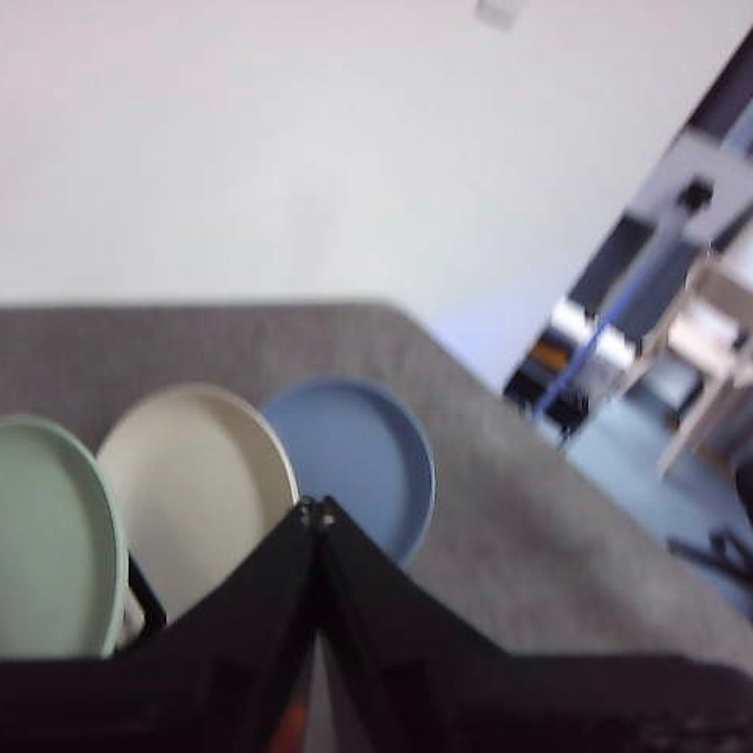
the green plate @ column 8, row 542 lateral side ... left
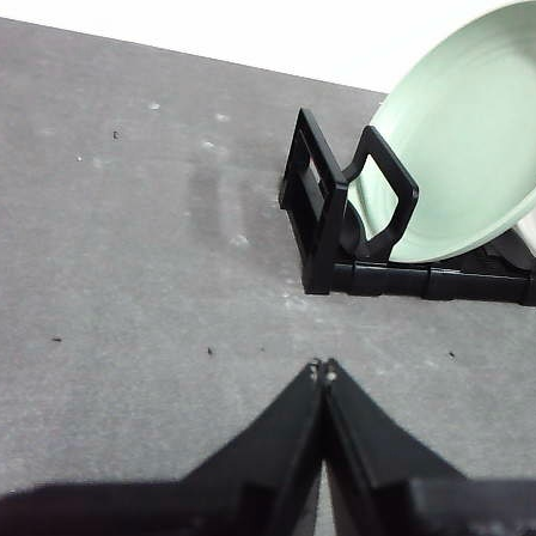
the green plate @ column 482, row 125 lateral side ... right
